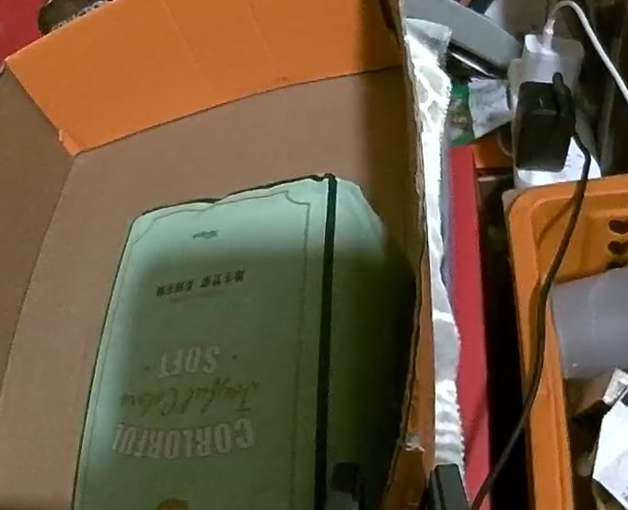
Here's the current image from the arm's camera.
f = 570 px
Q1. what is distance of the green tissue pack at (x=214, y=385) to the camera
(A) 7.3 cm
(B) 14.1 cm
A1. B

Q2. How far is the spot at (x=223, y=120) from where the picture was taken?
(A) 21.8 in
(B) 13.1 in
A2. B

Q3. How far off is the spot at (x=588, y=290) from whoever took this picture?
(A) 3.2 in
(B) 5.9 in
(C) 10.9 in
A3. C

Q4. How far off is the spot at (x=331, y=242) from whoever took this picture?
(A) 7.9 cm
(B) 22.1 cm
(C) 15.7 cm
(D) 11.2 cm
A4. C

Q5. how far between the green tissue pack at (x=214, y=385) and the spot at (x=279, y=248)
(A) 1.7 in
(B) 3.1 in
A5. A

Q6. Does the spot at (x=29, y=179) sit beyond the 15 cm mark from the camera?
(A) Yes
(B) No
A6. A

